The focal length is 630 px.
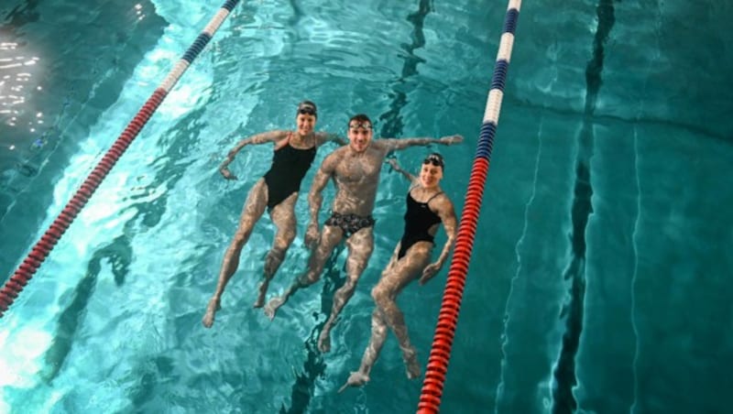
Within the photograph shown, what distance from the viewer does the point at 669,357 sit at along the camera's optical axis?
3906 millimetres

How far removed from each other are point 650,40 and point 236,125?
4.06 meters

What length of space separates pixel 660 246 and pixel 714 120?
163cm

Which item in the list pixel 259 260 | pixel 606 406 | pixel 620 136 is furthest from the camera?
pixel 620 136

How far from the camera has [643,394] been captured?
372cm

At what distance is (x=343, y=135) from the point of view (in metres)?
5.13

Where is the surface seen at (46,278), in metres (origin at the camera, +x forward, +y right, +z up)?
(4.45, -2.26, -0.51)

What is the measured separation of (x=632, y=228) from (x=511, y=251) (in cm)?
98

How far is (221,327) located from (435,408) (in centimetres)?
160

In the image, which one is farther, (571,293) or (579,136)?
(579,136)

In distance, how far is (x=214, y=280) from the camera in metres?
4.26

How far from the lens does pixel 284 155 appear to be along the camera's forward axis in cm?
396

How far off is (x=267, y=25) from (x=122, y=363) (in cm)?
390

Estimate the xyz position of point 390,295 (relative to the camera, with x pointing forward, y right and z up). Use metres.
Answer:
(3.48, 0.13, -0.49)

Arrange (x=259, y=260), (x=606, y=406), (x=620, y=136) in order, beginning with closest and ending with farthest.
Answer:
(x=606, y=406) → (x=259, y=260) → (x=620, y=136)

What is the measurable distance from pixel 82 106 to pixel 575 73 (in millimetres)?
4525

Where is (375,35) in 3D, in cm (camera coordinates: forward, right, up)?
(629, 9, 172)

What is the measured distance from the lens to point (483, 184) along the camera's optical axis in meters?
4.29

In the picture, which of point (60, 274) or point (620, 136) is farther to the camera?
point (620, 136)

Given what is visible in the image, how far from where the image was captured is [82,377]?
3.84 m

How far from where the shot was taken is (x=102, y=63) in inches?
237

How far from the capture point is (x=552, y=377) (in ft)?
12.7

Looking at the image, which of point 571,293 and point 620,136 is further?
point 620,136
